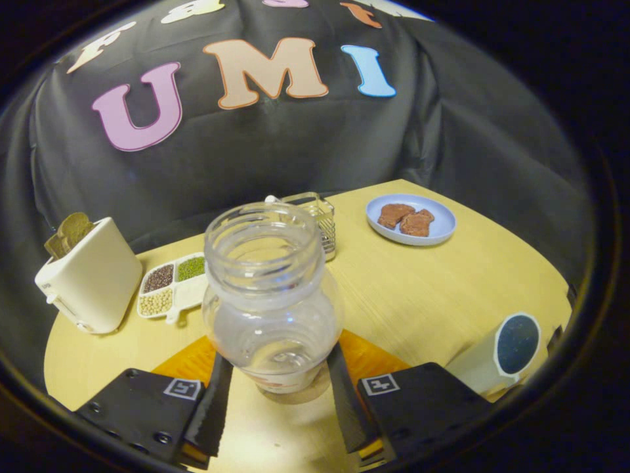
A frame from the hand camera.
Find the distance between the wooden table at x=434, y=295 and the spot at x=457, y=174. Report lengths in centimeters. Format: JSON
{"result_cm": 91.9}
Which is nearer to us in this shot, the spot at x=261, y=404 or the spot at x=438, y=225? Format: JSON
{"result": "spot at x=261, y=404"}
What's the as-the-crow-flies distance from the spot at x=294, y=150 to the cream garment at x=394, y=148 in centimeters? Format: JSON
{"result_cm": null}
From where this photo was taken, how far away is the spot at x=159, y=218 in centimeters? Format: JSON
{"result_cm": 51.1}
